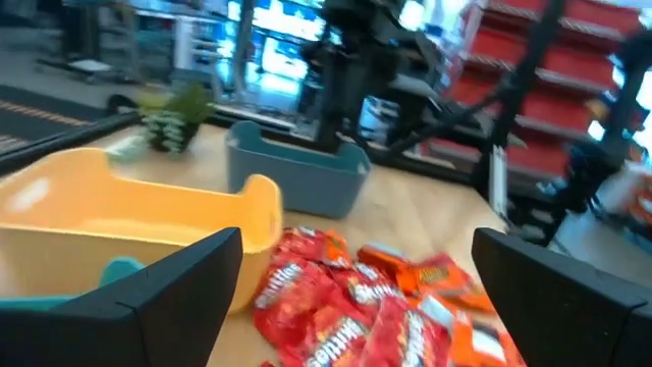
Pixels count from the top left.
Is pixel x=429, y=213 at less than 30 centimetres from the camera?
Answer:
No
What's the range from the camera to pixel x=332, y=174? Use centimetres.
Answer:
43.2
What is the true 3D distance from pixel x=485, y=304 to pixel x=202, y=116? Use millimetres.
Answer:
483
